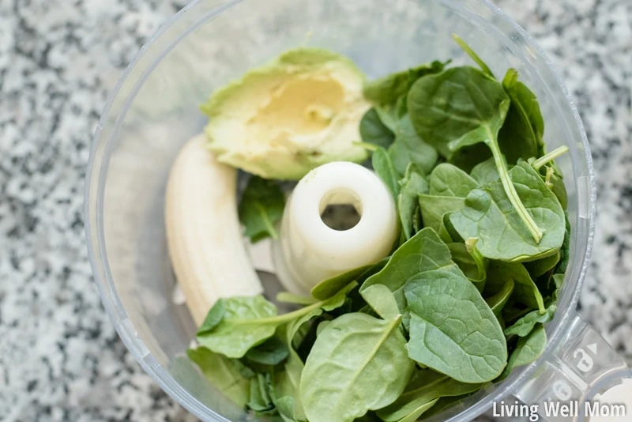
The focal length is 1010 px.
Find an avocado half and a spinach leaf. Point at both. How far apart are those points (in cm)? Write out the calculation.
Avocado half: pixel (289, 114), depth ≈ 44.0 cm
Spinach leaf: pixel (467, 122), depth ≈ 41.2 cm
Difference across the image ≈ 7.4 cm
Depth difference = 44.0 - 41.2 = 2.8 cm
Straight-line distance = √(difference across the image² + depth difference²) = √(7.4² + 2.8²) = 7.9 cm
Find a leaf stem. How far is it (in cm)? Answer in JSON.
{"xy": [513, 191], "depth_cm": 37.6}
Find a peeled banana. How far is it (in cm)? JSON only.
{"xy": [205, 231], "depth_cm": 42.8}
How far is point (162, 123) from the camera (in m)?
0.438
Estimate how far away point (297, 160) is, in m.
0.429
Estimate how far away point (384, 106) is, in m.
0.436
